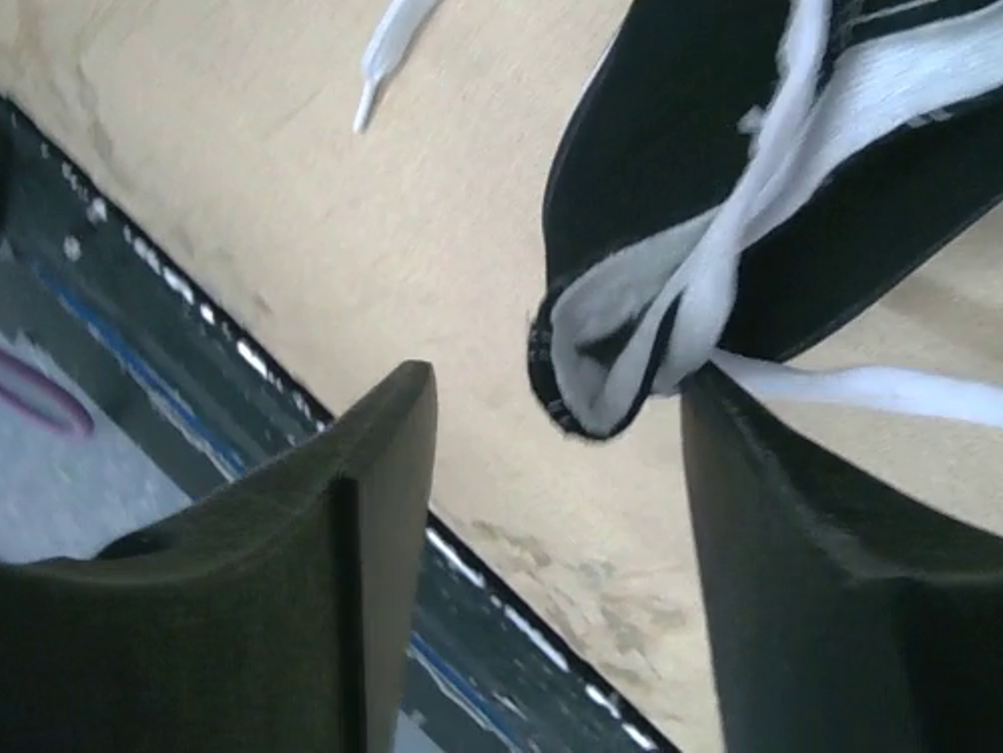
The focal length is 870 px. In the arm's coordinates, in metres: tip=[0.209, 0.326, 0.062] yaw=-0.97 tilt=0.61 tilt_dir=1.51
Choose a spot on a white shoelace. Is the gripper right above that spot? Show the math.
White shoelace: pixel (977, 402)
Going straight down, the gripper lands at: (675, 245)
Offset right in the picture ~ 0.065 m
Offset up in the picture ~ -0.018 m
Picture right, in the arm's axes = (cos(yaw), sin(yaw)) = (cos(-0.97), sin(-0.97)) = (0.565, -0.825)
Picture up, in the arm's axes = (-sin(yaw), cos(yaw)) = (0.825, 0.565)
Move = offset right * picture right + offset up * picture up = 0.065 * (0.565, -0.825) + (-0.018) * (0.825, 0.565) = (0.022, -0.064) m
New position = tip + move = (0.209, 0.326) + (0.022, -0.064) = (0.231, 0.262) m
Length of the move = sqrt(0.022**2 + (-0.064)**2) = 0.068 m
Lined up (within 0.02 m)? 0.068 >= 0.02, so no
